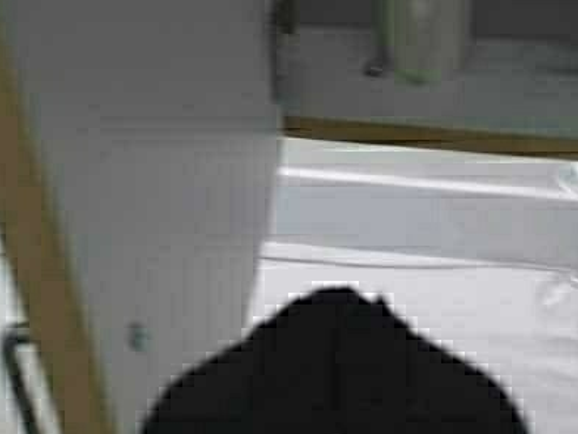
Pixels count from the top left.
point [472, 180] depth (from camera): 103cm
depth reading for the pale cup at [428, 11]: 72cm
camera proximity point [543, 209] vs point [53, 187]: point [53, 187]
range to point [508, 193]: 103cm
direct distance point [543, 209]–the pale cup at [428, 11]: 38cm
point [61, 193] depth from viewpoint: 24cm
